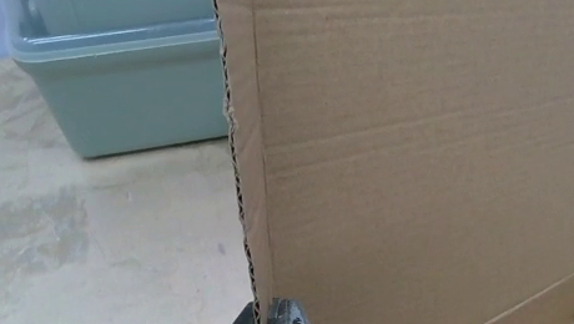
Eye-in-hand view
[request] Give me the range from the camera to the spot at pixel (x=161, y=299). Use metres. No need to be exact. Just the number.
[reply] 0.36
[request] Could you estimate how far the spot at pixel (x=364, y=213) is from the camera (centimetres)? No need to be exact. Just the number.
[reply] 18
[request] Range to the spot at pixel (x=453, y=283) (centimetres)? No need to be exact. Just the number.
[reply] 23
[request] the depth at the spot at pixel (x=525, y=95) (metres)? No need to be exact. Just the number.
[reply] 0.22
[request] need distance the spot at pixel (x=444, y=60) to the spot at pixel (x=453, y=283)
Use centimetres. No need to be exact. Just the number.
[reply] 10
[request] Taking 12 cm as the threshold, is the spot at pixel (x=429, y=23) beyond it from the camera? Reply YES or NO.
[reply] YES
